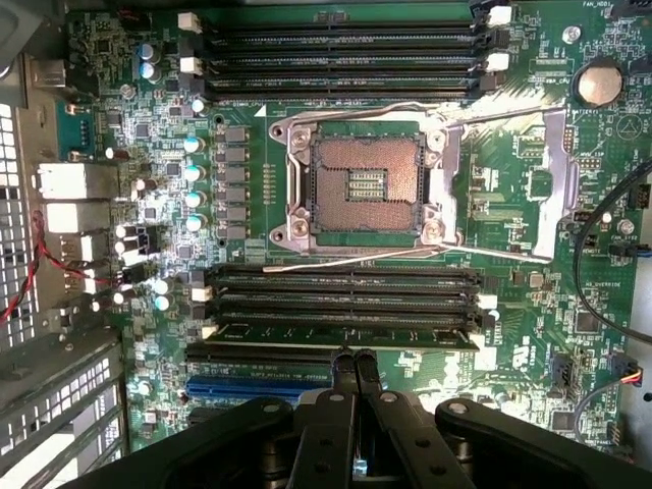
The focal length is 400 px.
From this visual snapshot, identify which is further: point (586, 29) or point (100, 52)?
point (100, 52)

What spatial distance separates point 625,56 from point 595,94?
0.89 inches

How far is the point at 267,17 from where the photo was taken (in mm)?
204

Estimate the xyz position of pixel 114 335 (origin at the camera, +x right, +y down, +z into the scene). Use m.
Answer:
(-0.123, 0.051, 0.233)

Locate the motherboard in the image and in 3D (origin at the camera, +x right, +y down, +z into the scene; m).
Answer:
[509, 182], at (0.096, -0.034, 0.207)

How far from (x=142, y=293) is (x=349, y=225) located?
0.416 ft

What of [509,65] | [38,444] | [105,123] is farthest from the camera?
[105,123]

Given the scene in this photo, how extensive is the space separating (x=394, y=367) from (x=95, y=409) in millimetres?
166

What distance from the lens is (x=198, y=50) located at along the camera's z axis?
0.638 feet

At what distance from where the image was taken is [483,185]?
0.684 ft

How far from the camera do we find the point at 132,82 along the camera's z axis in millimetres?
215

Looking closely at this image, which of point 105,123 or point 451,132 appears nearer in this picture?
point 451,132

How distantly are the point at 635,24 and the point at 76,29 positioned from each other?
0.284 meters

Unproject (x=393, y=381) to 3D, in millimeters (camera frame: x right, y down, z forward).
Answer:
(39, 75, 227)

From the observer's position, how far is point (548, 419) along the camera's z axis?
22.4 cm

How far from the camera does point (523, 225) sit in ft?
0.688

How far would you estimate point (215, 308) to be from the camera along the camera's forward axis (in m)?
0.217

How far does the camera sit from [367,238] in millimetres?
216
